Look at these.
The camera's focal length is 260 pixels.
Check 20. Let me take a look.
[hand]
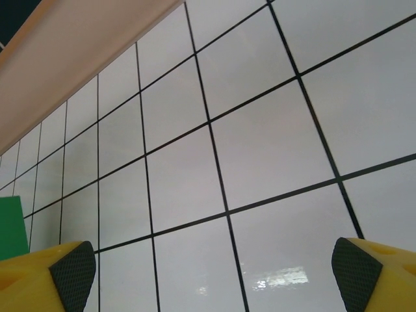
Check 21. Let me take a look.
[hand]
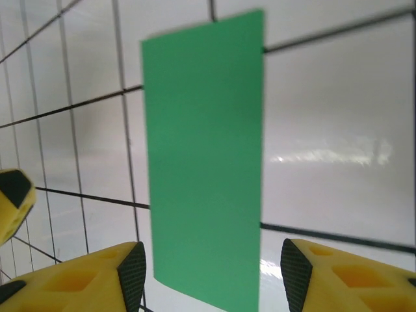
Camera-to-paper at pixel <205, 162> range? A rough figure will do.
Approx. 18 centimeters.
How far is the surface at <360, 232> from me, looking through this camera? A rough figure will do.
Approx. 12 centimeters.
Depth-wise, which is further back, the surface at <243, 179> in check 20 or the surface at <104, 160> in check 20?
The surface at <104, 160> in check 20.
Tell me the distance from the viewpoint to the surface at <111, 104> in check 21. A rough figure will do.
Approx. 24 centimeters.
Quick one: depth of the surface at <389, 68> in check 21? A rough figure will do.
Approx. 11 centimeters.
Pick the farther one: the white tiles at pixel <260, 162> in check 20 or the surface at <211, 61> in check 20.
The surface at <211, 61> in check 20.
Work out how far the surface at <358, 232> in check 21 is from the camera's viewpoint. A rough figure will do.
Approx. 12 centimeters.
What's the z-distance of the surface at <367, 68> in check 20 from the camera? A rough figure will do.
Approx. 20 centimeters.
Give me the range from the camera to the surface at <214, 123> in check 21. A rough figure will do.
Approx. 17 centimeters.
